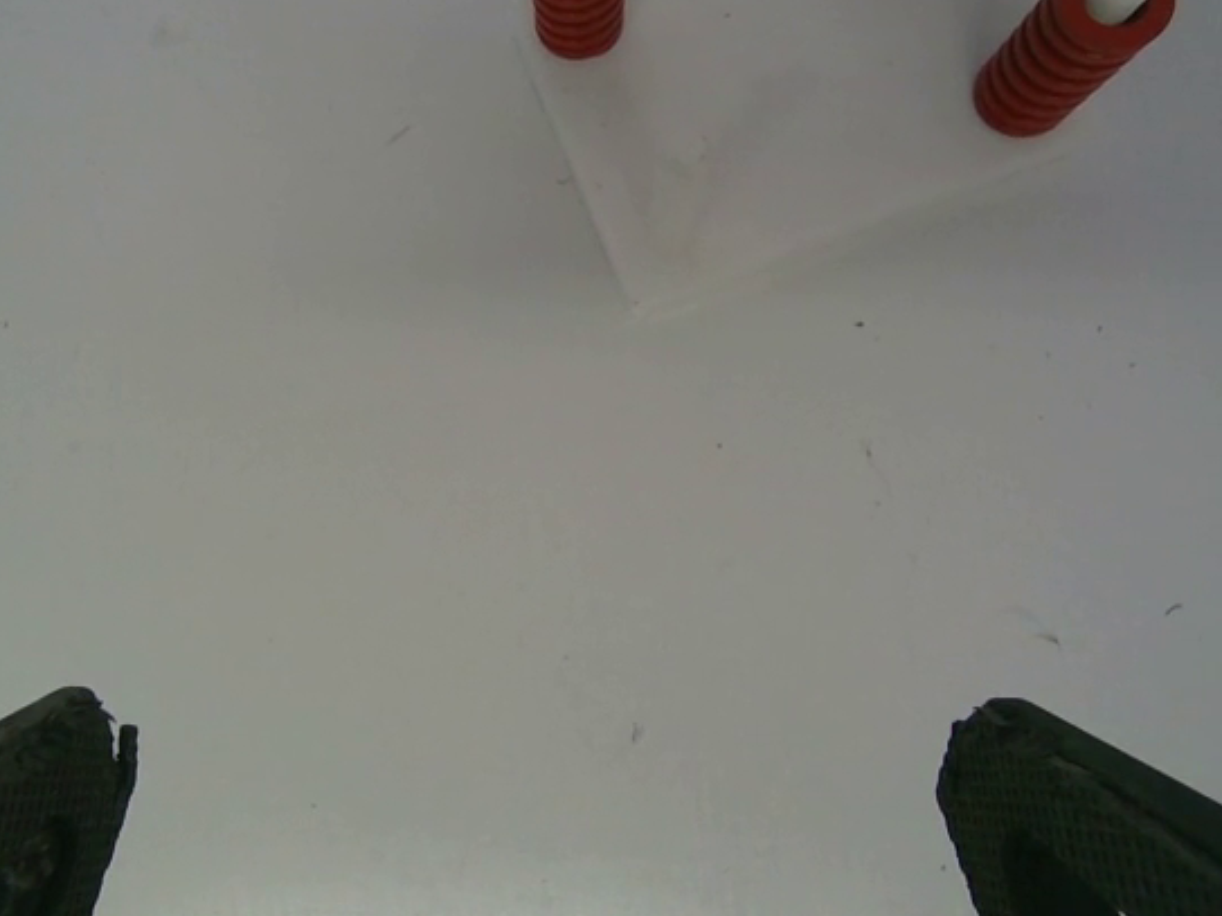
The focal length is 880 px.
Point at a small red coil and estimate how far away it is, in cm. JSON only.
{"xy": [1061, 55], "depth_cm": 23.9}
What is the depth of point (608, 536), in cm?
28.7
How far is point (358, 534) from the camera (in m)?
0.293
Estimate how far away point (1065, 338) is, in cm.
28.5
